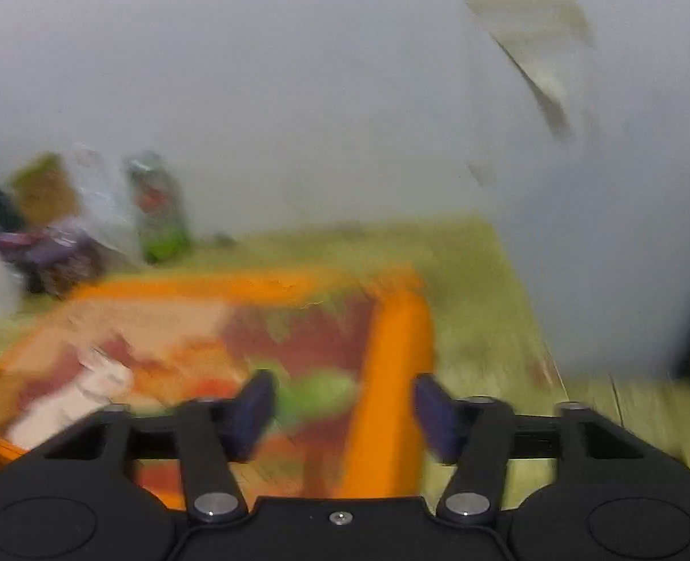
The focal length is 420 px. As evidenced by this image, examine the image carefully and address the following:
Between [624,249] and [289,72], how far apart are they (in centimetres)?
59.4

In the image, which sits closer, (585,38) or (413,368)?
(413,368)

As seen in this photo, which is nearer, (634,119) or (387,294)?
(387,294)

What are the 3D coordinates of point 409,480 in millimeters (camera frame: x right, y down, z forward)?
(34, 106, 209)

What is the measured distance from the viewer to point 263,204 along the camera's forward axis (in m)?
0.644

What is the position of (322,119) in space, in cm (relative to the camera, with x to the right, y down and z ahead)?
(-3.1, -22.6, 57.0)

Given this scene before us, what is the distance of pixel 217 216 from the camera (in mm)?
663

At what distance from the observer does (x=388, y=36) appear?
0.501 metres

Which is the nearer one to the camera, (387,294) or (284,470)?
(284,470)

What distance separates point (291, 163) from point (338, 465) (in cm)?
49.0

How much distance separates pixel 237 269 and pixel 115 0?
47.8 centimetres

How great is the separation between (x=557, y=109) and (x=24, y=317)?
2.824ft

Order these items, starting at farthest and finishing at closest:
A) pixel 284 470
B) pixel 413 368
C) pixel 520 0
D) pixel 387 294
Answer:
pixel 520 0 → pixel 387 294 → pixel 413 368 → pixel 284 470

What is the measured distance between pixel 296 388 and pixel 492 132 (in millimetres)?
463

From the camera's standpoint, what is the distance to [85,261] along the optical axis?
58.6cm

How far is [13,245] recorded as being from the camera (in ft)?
2.003

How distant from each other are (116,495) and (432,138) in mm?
584

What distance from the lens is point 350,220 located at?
2.107 ft

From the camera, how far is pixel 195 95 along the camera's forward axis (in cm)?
56.7

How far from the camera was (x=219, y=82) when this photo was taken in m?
0.555

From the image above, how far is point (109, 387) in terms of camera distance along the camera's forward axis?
0.939ft

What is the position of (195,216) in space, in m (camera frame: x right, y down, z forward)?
(-0.245, -0.104, 0.666)

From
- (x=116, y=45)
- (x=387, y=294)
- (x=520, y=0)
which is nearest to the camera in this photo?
(x=387, y=294)
